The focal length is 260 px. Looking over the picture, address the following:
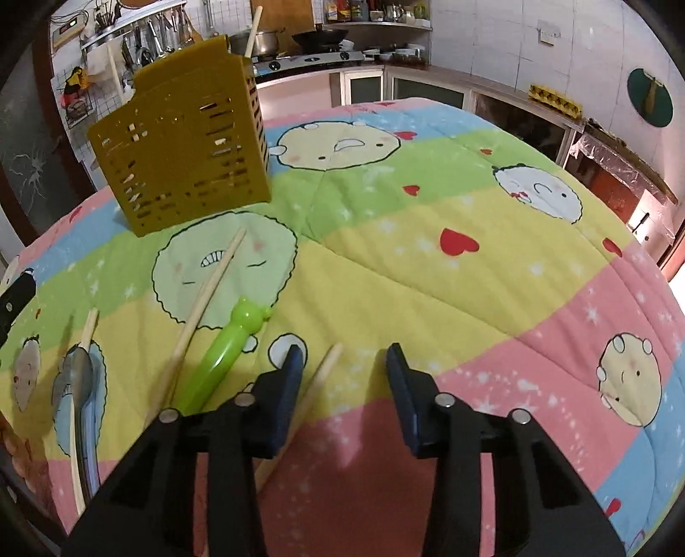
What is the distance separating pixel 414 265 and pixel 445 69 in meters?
1.894

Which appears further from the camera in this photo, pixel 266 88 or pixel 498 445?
pixel 266 88

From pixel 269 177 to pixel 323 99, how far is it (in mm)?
1227

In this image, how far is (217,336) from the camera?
0.137 metres

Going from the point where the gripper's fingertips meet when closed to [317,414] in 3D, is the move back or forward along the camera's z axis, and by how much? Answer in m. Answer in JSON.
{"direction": "back", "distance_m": 0.020}

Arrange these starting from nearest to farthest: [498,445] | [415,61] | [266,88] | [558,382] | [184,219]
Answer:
[498,445]
[558,382]
[184,219]
[266,88]
[415,61]

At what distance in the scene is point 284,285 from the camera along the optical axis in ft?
0.516

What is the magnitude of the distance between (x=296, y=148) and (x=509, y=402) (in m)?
0.307

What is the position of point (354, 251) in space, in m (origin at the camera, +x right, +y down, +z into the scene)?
(0.007, -0.019, 0.168)

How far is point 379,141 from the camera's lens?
26.7 centimetres

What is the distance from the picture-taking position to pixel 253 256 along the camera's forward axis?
173 mm

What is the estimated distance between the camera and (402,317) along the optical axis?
0.137 m

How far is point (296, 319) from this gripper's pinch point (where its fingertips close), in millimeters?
33

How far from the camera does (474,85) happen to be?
86.3cm

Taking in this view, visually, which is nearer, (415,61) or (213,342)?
(213,342)

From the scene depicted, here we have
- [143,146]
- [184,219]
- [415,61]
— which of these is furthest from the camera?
[415,61]

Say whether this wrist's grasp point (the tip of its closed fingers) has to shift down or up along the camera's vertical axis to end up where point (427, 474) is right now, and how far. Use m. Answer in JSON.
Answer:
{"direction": "down", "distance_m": 0.047}

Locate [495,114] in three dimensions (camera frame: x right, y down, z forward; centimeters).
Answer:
(79.0, -86.3, 99.3)

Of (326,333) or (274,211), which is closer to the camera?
(326,333)

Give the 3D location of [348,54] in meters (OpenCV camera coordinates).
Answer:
(0.026, -1.227, 1.033)

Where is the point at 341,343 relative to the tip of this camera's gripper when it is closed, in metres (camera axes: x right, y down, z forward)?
(-0.002, -0.005, 0.001)

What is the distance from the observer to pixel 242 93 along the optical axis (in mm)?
147

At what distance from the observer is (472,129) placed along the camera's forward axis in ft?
0.929

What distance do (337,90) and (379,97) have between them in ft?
1.011

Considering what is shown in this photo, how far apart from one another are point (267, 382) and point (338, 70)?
142.5cm

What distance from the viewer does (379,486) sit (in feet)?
0.282

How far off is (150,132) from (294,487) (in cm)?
25.2
